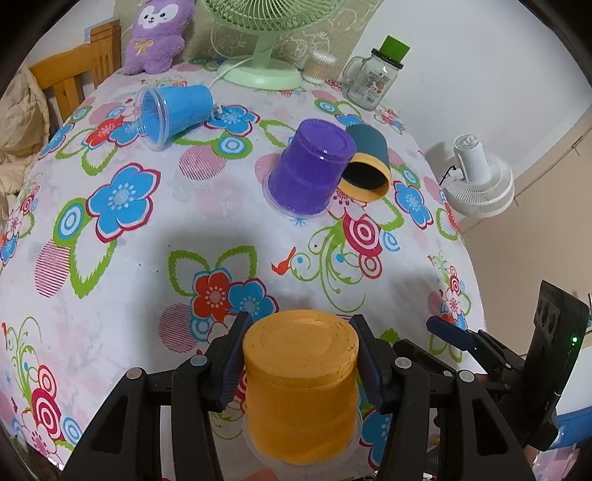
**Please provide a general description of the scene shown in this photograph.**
A table covered with a colourful floral cloth holds several items, including plastic cups, a pale green fan, a purple plush toy and a glass jar with a green lid. Black gripper fingers extend from the lower edge of the view around one of the cups. A white fan and part of a wooden chair are visible beyond the table.

**The flower-print tablecloth at (122, 259) closer than the point at (427, 187)?**
yep

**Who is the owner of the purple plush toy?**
The photograph does not reveal this.

**What's the camera depth reading for the point at (448, 232)?**
313 mm

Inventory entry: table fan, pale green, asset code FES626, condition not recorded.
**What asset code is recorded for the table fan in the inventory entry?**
FES626

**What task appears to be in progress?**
A gripper appears to be grasping or releasing an orange cup on the table.

**Can you tell if the point at (357, 223) is more than 100 mm away from the camera?**
yep

**What's the range from the camera to the inverted purple plastic cup at (309, 172)?**
177 mm

